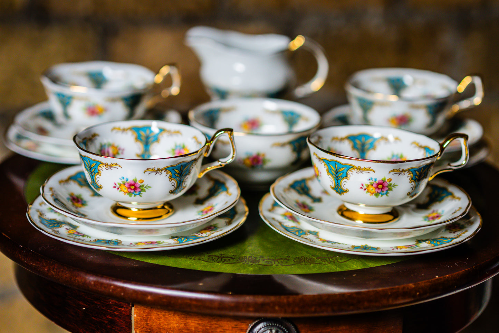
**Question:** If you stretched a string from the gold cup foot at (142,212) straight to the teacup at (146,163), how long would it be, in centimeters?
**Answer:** 5.0 centimeters.

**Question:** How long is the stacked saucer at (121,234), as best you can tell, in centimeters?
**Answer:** 16.1 centimeters.

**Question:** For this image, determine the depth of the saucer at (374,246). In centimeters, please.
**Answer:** 54.9 centimeters.

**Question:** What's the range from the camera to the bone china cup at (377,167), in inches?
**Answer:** 21.9 inches.

